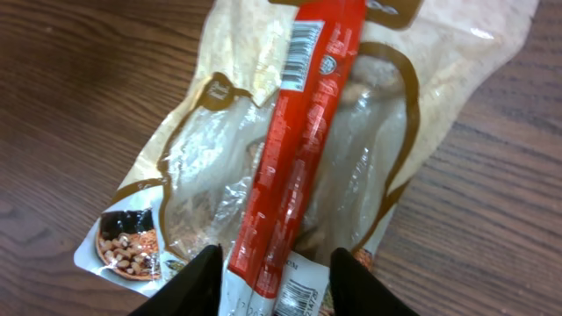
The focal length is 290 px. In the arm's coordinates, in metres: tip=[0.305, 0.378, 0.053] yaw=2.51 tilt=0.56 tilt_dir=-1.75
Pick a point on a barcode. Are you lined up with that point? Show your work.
Barcode: pixel (307, 30)
Where the gripper would land: (294, 244)
Offset right in the image ≈ 0.006 m
Offset up in the image ≈ 0.092 m
Image right, in the arm's axes = (cos(yaw), sin(yaw)) = (cos(2.51), sin(2.51)) = (-0.807, 0.590)
Image up, in the arm's axes = (-sin(yaw), cos(yaw)) = (-0.590, -0.807)
Move = offset right · image right + offset up · image up = 0.006 · (-0.807, 0.590) + 0.092 · (-0.590, -0.807) = (-0.059, -0.071) m
Target = tip + move = (0.305, 0.378) + (-0.059, -0.071) = (0.246, 0.307) m
Distance to move = √((-0.059)² + (-0.071)²) = 0.092 m
Lined up (within 0.02 m)? 0.092 ≥ 0.02, so no
